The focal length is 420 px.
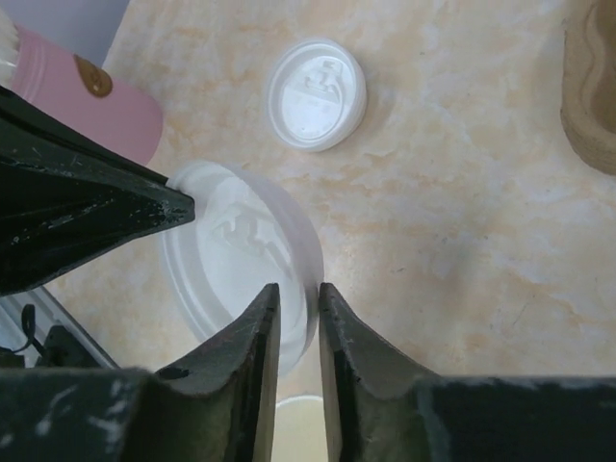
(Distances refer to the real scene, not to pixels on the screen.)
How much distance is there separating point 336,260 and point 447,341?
106mm

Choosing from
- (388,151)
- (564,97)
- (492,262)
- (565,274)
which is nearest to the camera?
(564,97)

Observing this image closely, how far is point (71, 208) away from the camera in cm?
15.7

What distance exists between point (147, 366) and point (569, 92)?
430 mm

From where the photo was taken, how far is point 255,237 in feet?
0.556

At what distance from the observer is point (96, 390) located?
3.3cm

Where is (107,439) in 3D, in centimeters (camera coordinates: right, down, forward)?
(-1.5, 1.5, 3.0)

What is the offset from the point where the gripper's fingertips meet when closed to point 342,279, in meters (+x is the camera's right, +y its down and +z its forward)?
(0.031, 0.018, 0.190)

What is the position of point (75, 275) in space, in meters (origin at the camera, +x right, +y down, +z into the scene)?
(-0.296, 0.057, 0.528)

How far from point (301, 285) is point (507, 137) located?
0.225m

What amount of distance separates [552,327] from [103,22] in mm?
692

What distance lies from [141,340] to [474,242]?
351mm

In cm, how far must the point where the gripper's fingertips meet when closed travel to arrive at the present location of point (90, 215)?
8.8

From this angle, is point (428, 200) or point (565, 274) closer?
point (565, 274)

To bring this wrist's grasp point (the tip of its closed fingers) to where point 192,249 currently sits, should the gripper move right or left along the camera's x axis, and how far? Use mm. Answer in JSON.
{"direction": "left", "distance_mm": 50}

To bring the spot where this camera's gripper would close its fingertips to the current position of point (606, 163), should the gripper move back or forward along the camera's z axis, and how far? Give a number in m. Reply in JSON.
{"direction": "forward", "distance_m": 0.060}

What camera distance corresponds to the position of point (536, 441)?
3.0cm

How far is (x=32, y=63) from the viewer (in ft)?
1.219

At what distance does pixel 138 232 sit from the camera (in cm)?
17.7

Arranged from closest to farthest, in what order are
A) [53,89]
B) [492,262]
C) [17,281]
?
[17,281]
[492,262]
[53,89]

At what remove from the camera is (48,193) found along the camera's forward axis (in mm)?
149

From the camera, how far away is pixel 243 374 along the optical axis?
0.073 meters

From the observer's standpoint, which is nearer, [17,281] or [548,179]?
[17,281]

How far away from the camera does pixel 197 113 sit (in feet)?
1.531

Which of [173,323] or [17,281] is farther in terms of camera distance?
[173,323]

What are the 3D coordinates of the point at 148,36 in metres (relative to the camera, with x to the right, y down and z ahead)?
(-0.208, -0.255, 0.544)
